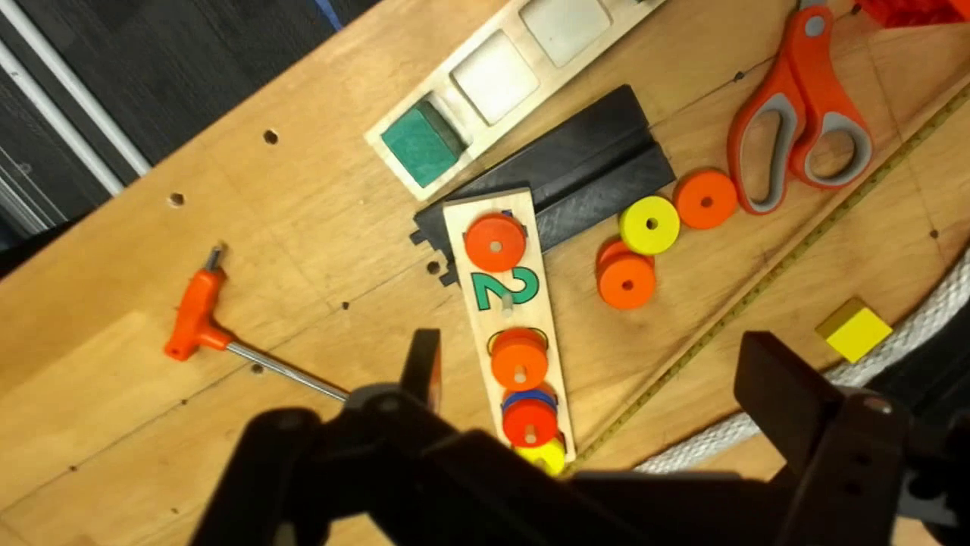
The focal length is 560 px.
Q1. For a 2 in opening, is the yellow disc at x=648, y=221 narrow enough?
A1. Yes.

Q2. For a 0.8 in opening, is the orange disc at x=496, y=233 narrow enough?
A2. No.

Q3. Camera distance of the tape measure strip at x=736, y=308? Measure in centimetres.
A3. 37.1

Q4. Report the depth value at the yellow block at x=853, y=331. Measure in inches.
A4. 14.4

